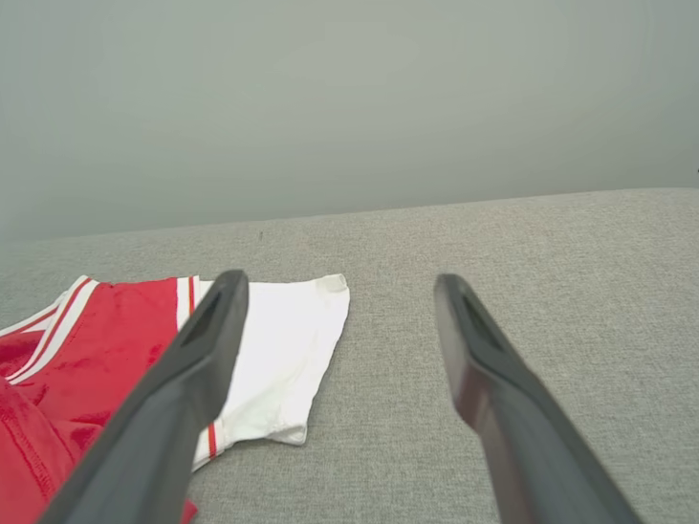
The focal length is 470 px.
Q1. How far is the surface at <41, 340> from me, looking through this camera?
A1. roughly 0.310 metres

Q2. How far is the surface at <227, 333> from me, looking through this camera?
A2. roughly 0.089 metres

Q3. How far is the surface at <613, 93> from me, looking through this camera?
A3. roughly 0.549 metres

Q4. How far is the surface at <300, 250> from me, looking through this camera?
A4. roughly 0.407 metres

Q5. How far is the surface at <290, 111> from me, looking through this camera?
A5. roughly 0.596 metres

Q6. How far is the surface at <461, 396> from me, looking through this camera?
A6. roughly 0.088 metres

